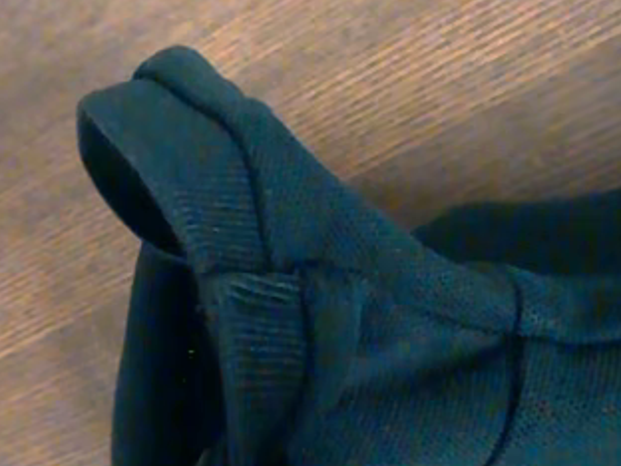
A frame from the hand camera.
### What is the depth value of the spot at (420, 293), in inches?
5.8 inches

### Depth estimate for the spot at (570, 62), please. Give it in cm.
18.2 centimetres

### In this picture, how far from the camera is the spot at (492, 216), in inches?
7.3 inches

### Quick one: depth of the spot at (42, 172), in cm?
22.3 centimetres

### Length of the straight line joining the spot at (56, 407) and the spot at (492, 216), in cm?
16.1 centimetres

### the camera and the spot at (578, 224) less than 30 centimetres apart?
yep

